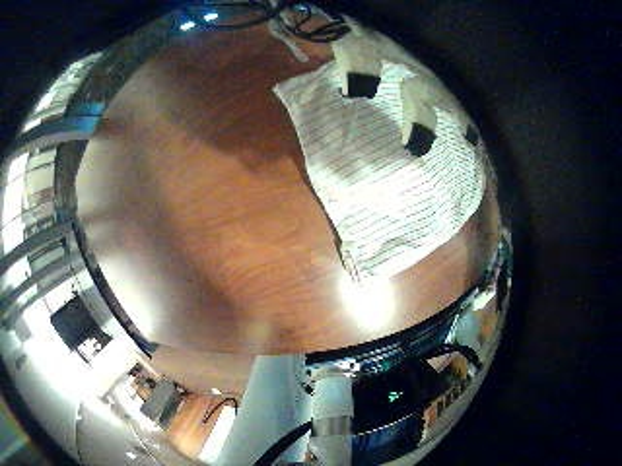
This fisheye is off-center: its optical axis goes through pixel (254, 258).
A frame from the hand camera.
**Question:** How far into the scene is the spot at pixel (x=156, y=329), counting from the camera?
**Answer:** about 0.310m

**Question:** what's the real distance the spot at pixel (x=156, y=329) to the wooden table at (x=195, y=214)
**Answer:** about 0.336m

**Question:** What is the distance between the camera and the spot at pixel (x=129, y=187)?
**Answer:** about 0.166m

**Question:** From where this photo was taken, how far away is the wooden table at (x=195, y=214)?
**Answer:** about 0.154m

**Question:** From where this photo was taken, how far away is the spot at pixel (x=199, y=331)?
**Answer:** about 0.244m

